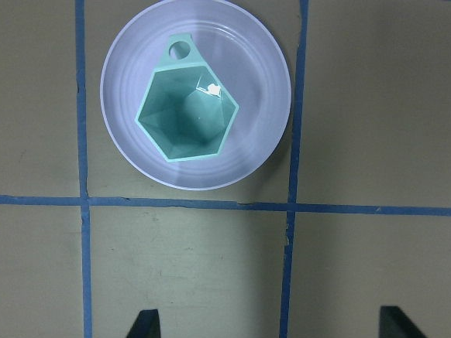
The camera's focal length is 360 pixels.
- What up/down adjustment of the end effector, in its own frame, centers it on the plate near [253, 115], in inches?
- Up: 4.3 in.
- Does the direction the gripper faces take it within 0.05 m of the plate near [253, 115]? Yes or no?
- No.
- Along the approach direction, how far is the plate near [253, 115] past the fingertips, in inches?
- About 10.0 in.
